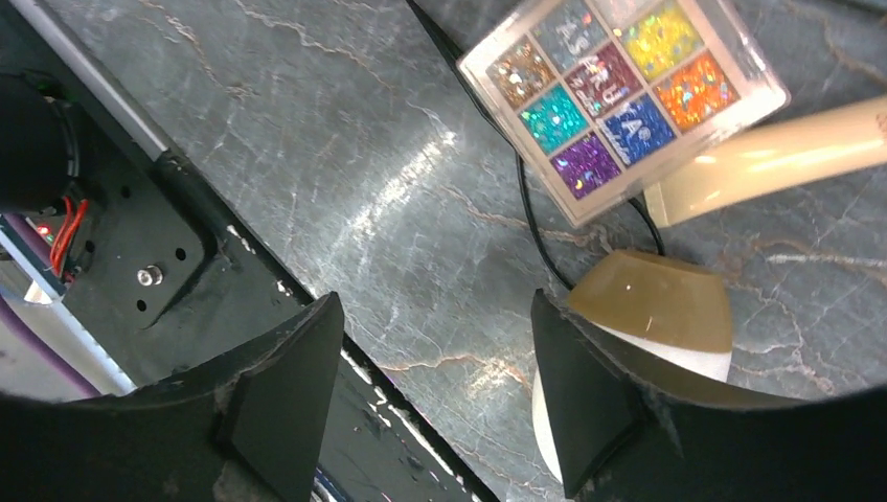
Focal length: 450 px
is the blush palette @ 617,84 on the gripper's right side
yes
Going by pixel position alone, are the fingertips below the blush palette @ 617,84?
Yes.
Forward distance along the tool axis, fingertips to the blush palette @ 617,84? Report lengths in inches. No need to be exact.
It's 2 in.
